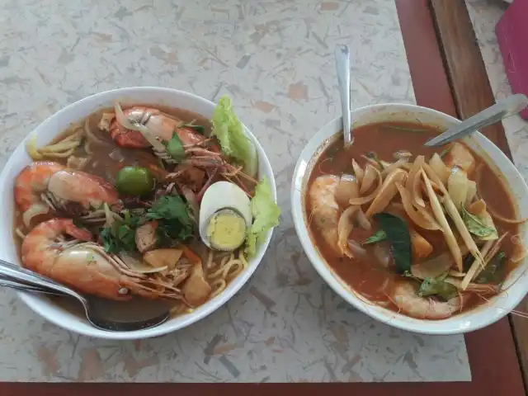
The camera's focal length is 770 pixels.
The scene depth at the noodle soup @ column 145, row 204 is 61.5 cm.
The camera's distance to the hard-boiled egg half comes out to 58.6 cm.
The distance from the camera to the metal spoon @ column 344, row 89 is 63.5 cm.
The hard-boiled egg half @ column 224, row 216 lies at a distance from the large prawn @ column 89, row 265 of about 10.8 cm.
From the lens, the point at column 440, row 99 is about 73.4 cm away.
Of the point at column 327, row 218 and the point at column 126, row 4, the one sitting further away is the point at column 126, row 4.
